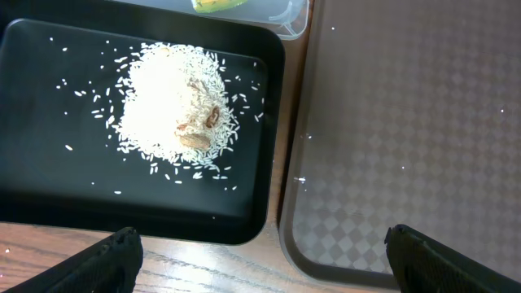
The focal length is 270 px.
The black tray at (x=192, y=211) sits 163mm from the gripper's fingertips.
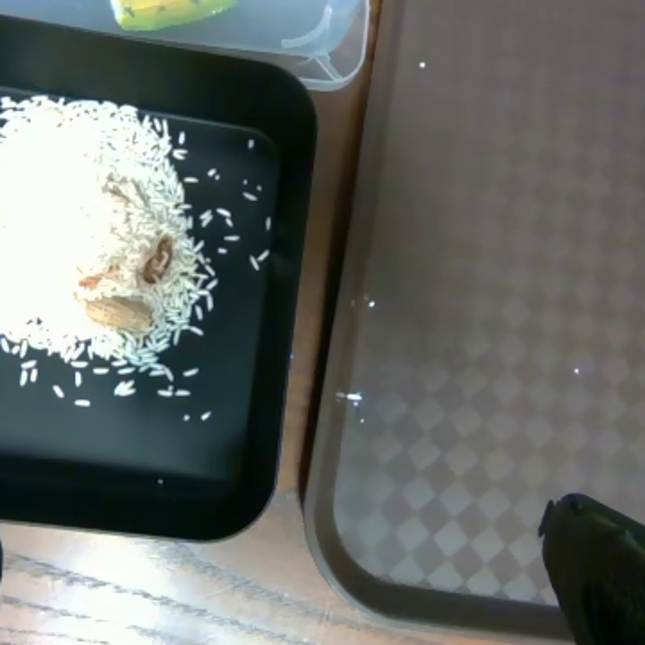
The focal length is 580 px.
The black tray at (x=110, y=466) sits 163mm from the gripper's fingertips.
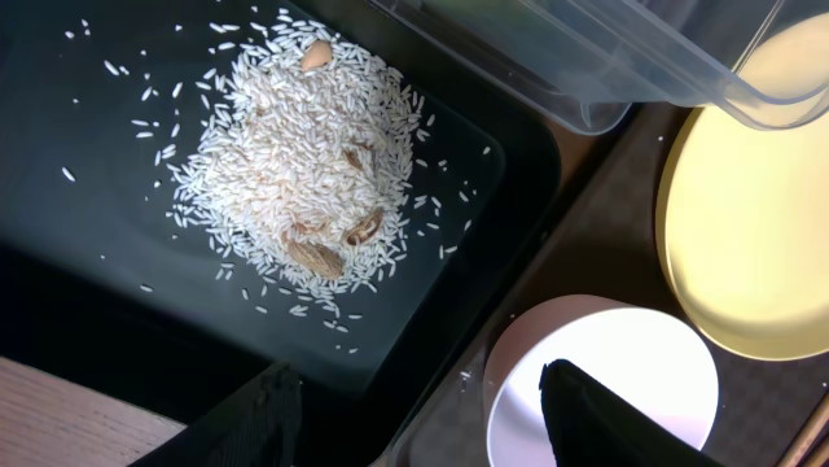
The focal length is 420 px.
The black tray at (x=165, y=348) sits 165mm from the gripper's fingertips.
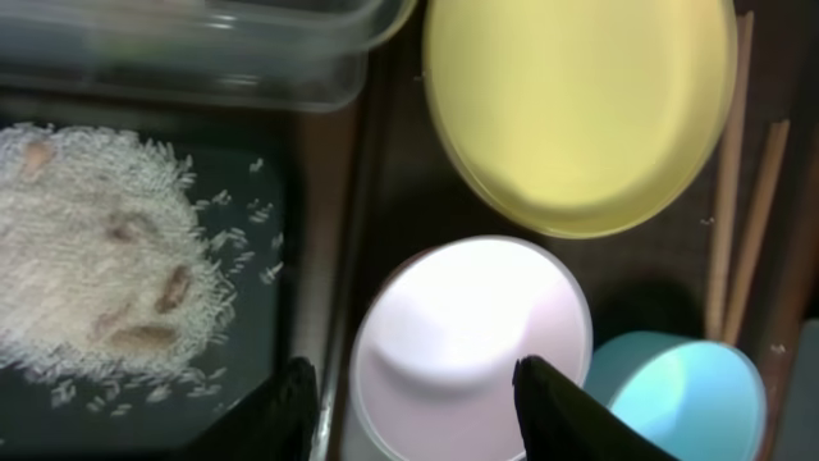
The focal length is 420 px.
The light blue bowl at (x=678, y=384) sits 270mm from the gripper's fingertips.
